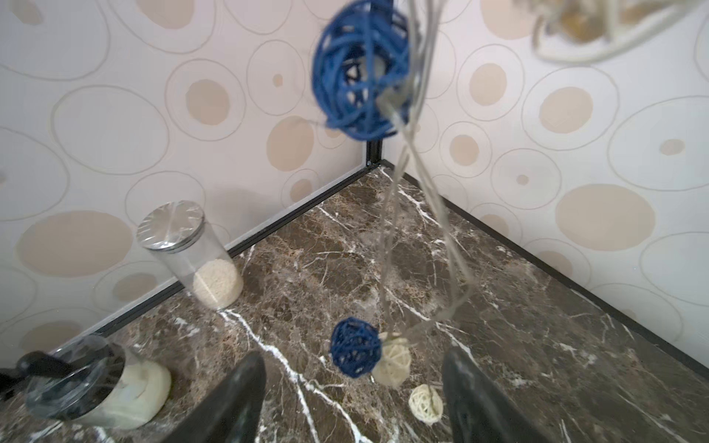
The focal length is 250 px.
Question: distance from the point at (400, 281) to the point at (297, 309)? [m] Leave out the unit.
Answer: 0.167

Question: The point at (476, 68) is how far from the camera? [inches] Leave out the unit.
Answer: 15.5

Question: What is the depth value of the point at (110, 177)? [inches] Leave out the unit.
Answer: 12.6

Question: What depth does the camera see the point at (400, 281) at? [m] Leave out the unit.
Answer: 0.404

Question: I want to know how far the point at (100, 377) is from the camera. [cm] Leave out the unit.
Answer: 22.7

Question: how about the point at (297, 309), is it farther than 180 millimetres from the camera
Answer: Yes

